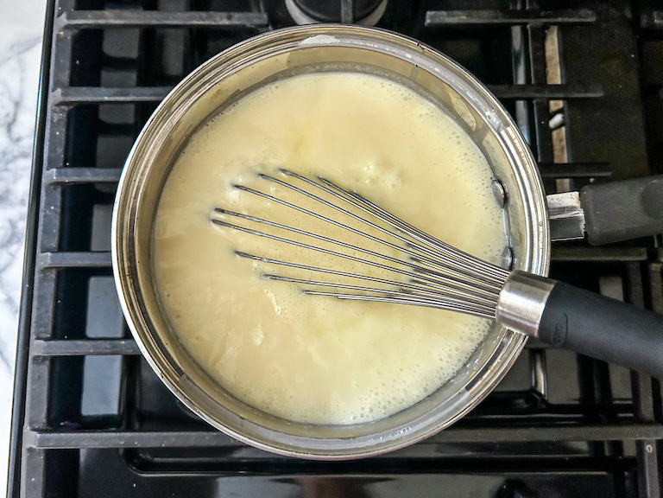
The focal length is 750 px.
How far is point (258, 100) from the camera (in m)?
0.394
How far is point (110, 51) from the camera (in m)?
0.397
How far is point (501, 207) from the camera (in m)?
0.391
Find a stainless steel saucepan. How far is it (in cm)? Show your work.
Location: (509, 194)
Opposite edges: (112, 254), (660, 185)
Span in pixels = sqrt((660 - 112)^2 + (254 - 185)^2) = 552 px
True span ≈ 26.5 cm
Distance from the camera = focal length * true span / span in pixels = 750 * 26.5 / 552 = 36.0 cm
